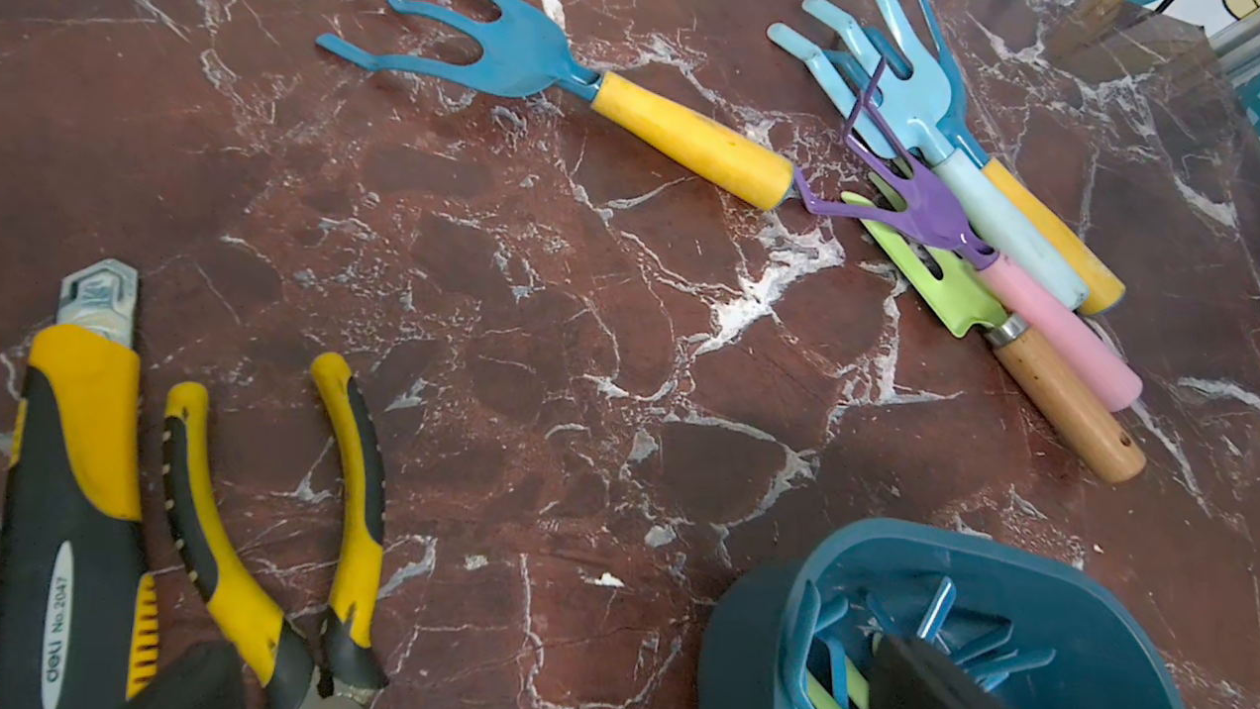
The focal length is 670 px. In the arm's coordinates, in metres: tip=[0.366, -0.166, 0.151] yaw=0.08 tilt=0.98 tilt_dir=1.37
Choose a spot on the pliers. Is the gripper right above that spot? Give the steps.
Pliers: pixel (315, 685)
Going straight down, the gripper lands at: (392, 652)
Offset right in the image ≈ -0.023 m
Offset up in the image ≈ -0.007 m
Image right, in the arm's axes = (cos(yaw), sin(yaw)) = (cos(0.08), sin(0.08)) = (0.997, 0.080)
Image up, in the arm's axes = (-sin(yaw), cos(yaw)) = (-0.080, 0.997)
Move = offset right * image right + offset up * image up = -0.023 * (0.997, 0.080) + (-0.007) * (-0.080, 0.997) = (-0.022, -0.009) m
Goal = tip + move = (0.366, -0.166) + (-0.022, -0.009) = (0.344, -0.175) m
Length of the move = sqrt((-0.022)^2 + (-0.009)^2) = 0.024 m
Lined up (within 0.02 m)? 0.024 >= 0.02, so no
